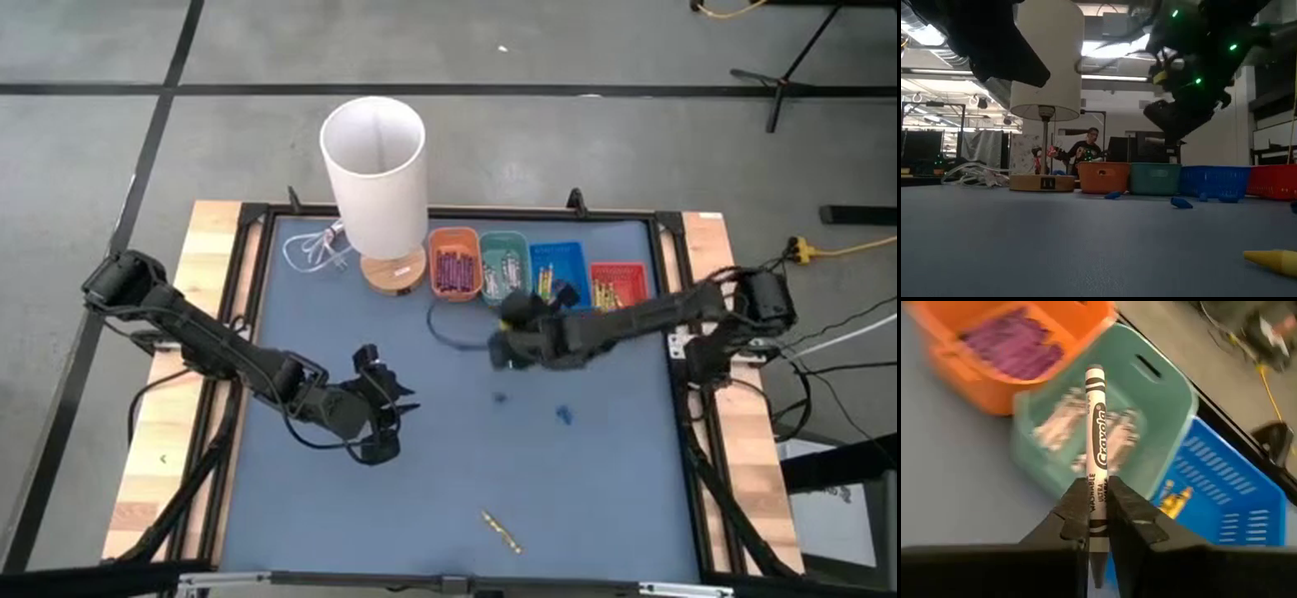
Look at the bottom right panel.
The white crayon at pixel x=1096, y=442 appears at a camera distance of 0.106 m.
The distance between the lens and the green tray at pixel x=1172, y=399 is 0.256 m.
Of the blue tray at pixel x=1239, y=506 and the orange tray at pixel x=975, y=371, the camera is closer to the orange tray.
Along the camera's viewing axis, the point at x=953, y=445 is 0.182 m out.
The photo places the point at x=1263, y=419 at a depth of 2.227 m.
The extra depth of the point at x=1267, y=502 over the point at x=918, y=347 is 0.051 m.
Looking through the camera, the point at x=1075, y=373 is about 0.243 m away.
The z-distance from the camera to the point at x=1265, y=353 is 2.673 m.
